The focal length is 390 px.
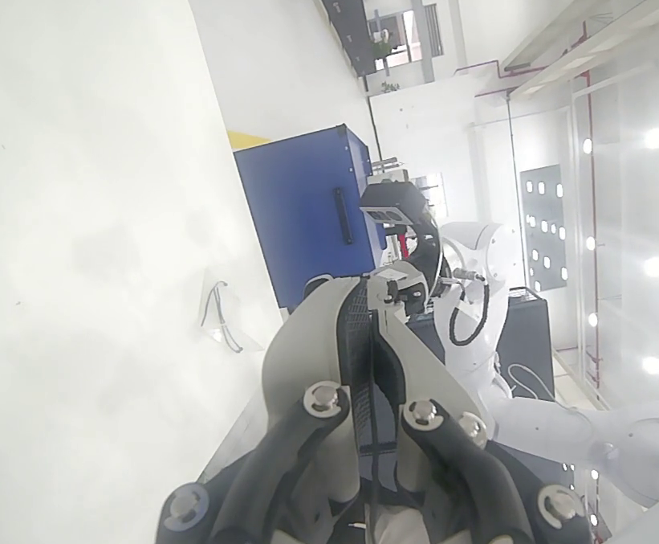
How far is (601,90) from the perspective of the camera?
5.067m

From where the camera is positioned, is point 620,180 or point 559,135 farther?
point 559,135

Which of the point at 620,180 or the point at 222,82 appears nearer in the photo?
the point at 222,82

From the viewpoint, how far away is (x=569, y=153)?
236.45 inches

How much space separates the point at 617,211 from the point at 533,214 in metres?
1.547

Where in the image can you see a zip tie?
[371,485]

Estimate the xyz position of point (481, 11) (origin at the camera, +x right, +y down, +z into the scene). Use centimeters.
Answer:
(221.3, -382.3, 566.0)

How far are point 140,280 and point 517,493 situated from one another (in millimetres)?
401

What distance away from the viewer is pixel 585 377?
5808 mm

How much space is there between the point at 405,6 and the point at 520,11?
1.703 m

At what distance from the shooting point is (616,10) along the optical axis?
4510 millimetres

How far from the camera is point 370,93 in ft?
22.183

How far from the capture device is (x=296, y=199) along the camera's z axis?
97.7 cm

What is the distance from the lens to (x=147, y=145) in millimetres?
459

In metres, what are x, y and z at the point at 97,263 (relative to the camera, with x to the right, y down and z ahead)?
(-0.199, -0.007, 0.353)

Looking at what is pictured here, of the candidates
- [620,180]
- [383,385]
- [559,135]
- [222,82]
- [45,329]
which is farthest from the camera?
[559,135]

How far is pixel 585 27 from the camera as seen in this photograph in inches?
203.76

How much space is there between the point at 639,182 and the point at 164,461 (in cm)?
582.1
